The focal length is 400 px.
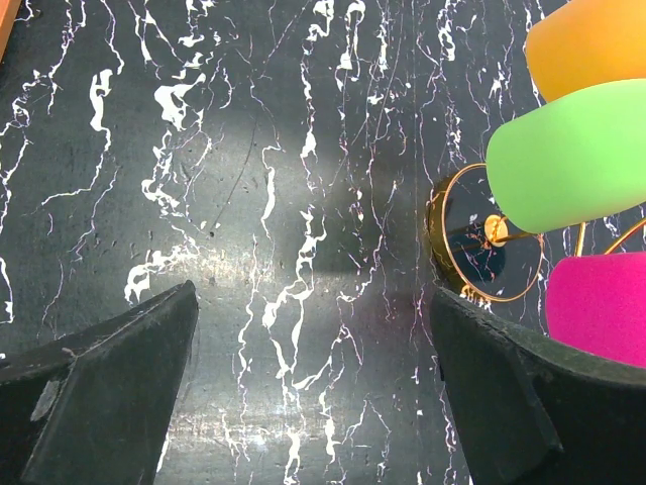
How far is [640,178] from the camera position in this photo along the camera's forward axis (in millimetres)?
206

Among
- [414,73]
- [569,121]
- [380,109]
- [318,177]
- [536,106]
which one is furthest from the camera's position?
[536,106]

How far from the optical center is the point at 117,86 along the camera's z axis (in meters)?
0.309

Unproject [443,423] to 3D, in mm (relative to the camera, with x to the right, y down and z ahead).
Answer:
(126, 176, 387)

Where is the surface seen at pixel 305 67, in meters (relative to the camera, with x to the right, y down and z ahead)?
(-0.010, -0.175, 0.388)

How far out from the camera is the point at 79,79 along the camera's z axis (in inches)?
11.72

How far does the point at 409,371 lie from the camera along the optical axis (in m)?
0.380

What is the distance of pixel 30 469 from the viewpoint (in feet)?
0.222

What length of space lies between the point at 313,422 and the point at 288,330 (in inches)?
3.14

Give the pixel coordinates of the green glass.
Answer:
(575,152)

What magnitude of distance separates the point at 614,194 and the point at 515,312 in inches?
10.62

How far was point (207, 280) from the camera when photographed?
0.314 metres

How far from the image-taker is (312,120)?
38.1cm

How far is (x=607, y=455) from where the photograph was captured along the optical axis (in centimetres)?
6.0

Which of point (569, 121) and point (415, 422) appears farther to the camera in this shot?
point (415, 422)

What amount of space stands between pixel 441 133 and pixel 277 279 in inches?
10.30

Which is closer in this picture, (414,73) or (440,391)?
(440,391)

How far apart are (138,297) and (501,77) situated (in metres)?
0.508
